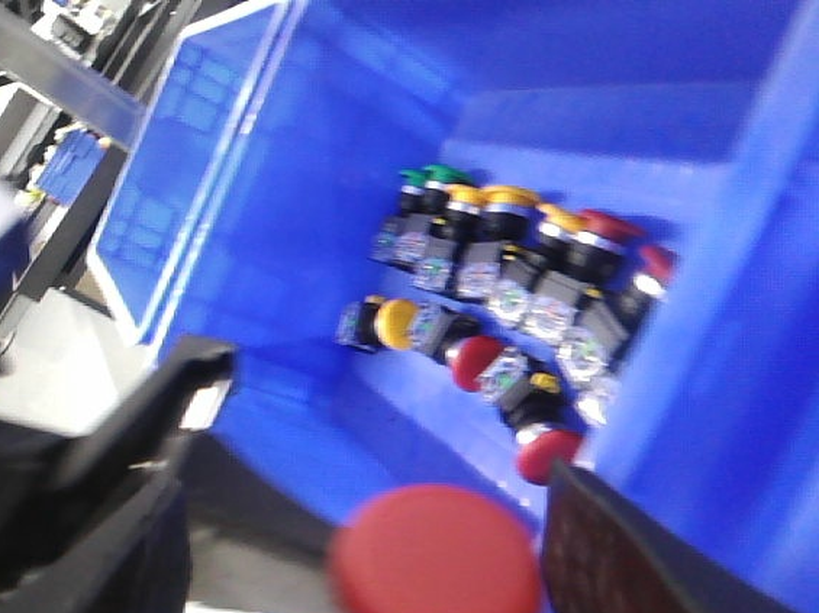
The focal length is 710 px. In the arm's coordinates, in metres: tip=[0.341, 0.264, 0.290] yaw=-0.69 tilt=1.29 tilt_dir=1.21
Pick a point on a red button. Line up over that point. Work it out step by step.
Red button: pixel (434, 568)
Spot straight below the gripper: (407, 543)
Offset right in the image ≈ 0.002 m
Offset up in the image ≈ -0.004 m
Image right, in the arm's axes = (cos(yaw), sin(yaw)) = (cos(-0.69), sin(-0.69)) = (0.771, -0.637)
Image up, in the arm's axes = (-sin(yaw), cos(yaw)) = (0.637, 0.771)
Move = offset right × image right + offset up × image up = 0.002 × (0.771, -0.637) + (-0.004) × (0.637, 0.771) = (-0.001, -0.004) m
New position = tip + move = (0.341, 0.264) + (-0.001, -0.004) = (0.340, 0.260) m
Distance to move = √((-0.001)² + (-0.004)²) = 0.004 m
Lined up before moving (within 0.02 m)? 0.004 < 0.02, so yes
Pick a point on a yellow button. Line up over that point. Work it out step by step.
Yellow button: pixel (395, 315)
Spot straight below the gripper: (407, 543)
Offset right in the image ≈ -0.162 m
Offset up in the image ≈ 0.301 m
Image right, in the arm's axes = (cos(yaw), sin(yaw)) = (cos(-0.69), sin(-0.69)) = (0.771, -0.637)
Image up, in the arm's axes = (-sin(yaw), cos(yaw)) = (0.637, 0.771)
Move = offset right × image right + offset up × image up = -0.162 × (0.771, -0.637) + 0.301 × (0.637, 0.771) = (0.067, 0.335) m
New position = tip + move = (0.341, 0.264) + (0.067, 0.335) = (0.408, 0.599) m
Distance to move = √(0.067² + 0.335²) = 0.342 m
Lined up before moving (within 0.02 m)? 0.342 ≥ 0.02, so no
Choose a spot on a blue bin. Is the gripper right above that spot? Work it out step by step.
Blue bin: pixel (666, 115)
Spot straight below the gripper: (407, 543)
Offset right in the image ≈ 0.047 m
Offset up in the image ≈ 0.295 m
Image right, in the arm's axes = (cos(yaw), sin(yaw)) = (cos(-0.69), sin(-0.69)) = (0.771, -0.637)
Image up, in the arm's axes = (-sin(yaw), cos(yaw)) = (0.637, 0.771)
Move = offset right × image right + offset up × image up = 0.047 × (0.771, -0.637) + 0.295 × (0.637, 0.771) = (0.224, 0.198) m
New position = tip + move = (0.341, 0.264) + (0.224, 0.198) = (0.565, 0.462) m
Distance to move = √(0.224² + 0.198²) = 0.299 m
Lined up (within 0.02 m)? 0.299 ≥ 0.02, so no
